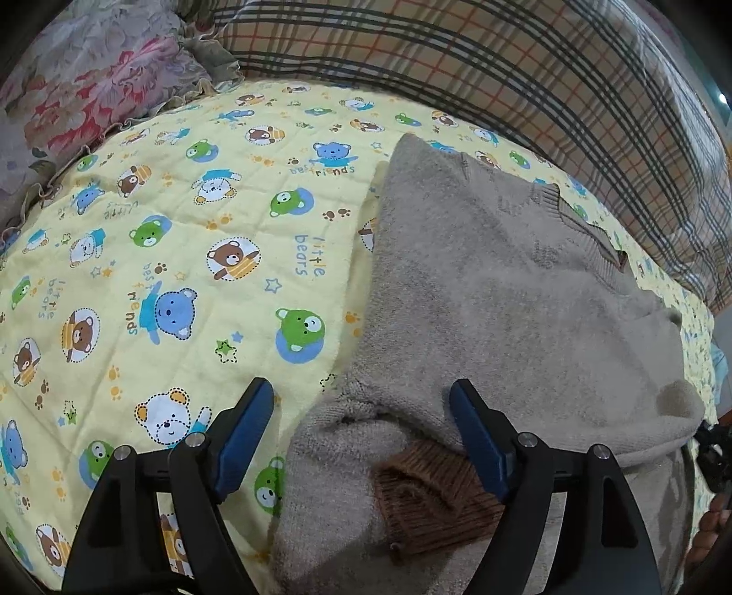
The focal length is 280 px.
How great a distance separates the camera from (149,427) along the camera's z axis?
0.280 ft

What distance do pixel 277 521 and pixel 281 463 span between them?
0.025 metres

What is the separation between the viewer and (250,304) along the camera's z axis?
12.5 centimetres

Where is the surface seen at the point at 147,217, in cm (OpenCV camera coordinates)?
(-13.2, -5.6, 13.4)

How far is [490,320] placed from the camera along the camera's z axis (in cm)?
12.9

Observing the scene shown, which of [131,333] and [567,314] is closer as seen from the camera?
[131,333]

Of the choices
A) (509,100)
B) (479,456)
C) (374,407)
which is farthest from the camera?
(509,100)

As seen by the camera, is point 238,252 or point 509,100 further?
point 509,100

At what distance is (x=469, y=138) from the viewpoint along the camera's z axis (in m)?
0.227

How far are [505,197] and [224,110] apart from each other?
0.261 metres

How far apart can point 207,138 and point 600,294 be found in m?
0.325

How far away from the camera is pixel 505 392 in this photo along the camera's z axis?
0.113 m

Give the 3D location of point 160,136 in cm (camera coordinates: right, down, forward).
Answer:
(-17.1, -14.8, 16.6)

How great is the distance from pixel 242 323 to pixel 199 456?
0.067 metres

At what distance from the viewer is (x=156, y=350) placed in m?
0.103

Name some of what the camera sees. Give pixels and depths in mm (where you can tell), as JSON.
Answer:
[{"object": "brown ribbed cuff", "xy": [435, 490], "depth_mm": 86}, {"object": "beige knit sweater", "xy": [494, 293], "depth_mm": 137}, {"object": "yellow bear-print quilt", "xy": [182, 256], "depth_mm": 128}, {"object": "plaid bedding", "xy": [525, 77]}, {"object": "floral pillow", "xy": [92, 87]}]

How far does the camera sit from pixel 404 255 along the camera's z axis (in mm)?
128

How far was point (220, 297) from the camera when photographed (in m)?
0.123
